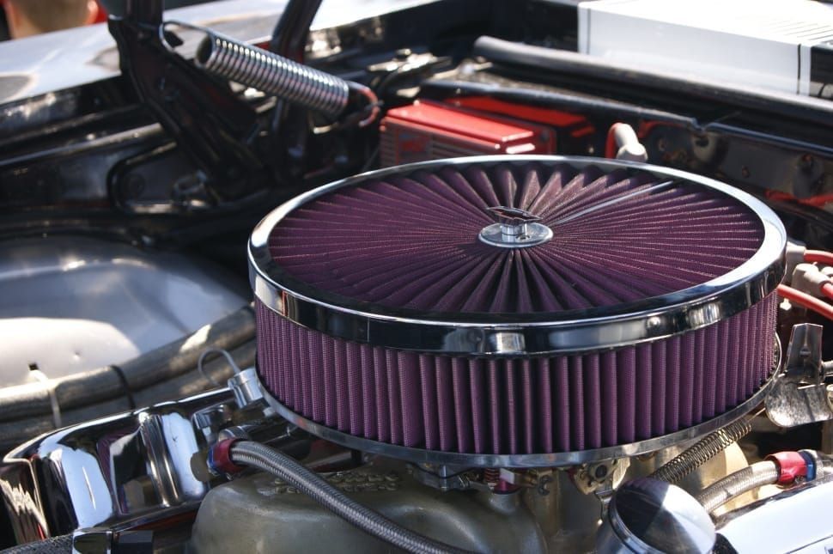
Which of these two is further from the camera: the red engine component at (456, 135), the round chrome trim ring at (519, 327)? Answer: I think the red engine component.
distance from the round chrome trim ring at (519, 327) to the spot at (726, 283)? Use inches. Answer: Roughly 5.8 in in a straight line.
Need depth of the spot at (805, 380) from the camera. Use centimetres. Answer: 119.4 cm, roughly.
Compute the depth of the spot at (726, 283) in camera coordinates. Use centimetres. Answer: Roughly 104.9 cm from the viewpoint.
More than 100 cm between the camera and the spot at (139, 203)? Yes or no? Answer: Yes.
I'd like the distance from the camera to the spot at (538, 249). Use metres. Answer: Roughly 1.131 m.
